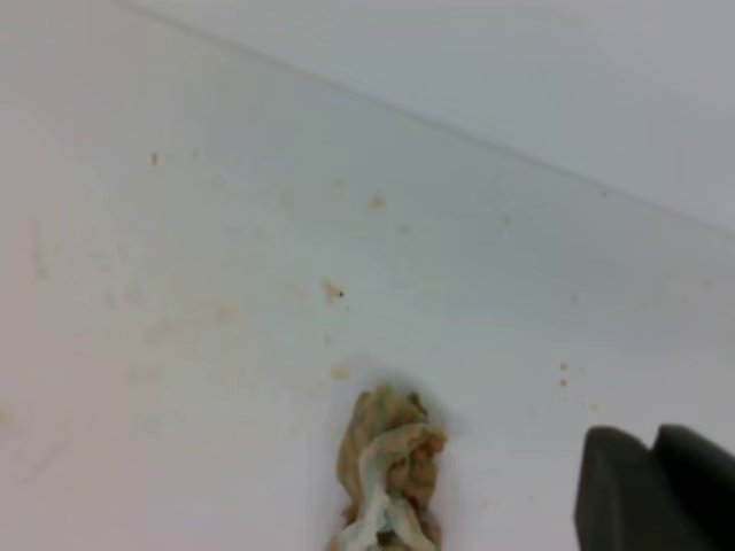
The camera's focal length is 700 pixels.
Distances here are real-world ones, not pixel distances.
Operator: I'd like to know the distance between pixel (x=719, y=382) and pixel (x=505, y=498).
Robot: 174 mm.
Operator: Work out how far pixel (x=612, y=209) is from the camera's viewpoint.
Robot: 539 mm.
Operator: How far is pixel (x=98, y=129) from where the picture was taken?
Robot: 515 mm.
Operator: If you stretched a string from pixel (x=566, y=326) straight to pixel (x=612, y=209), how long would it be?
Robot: 111 mm.
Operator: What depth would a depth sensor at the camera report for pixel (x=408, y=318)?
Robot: 480 mm.
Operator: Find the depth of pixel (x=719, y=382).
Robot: 476 mm.
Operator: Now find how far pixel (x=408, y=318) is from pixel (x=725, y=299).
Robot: 233 mm.
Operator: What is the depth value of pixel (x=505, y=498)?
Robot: 429 mm.
